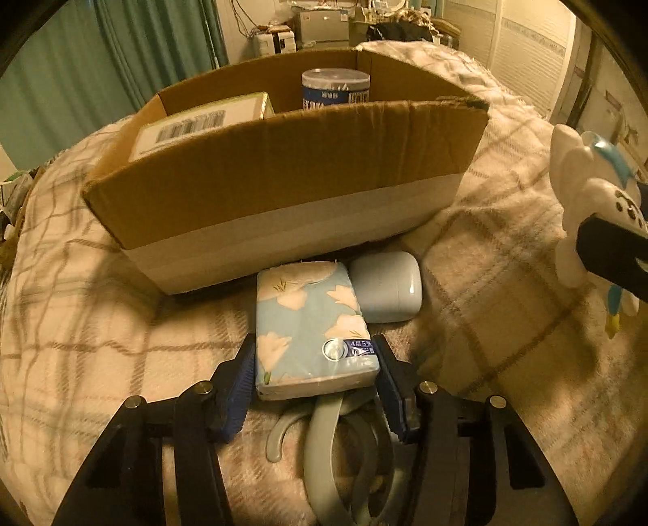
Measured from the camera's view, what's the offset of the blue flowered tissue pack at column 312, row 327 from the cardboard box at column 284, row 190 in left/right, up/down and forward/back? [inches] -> right by 0.5 inches, then down by 2.3 inches, then forward by 0.3 inches
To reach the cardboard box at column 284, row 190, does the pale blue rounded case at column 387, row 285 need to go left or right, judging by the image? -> left
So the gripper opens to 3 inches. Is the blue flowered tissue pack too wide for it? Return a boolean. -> false
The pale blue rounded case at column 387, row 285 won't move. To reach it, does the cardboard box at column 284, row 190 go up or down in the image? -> down
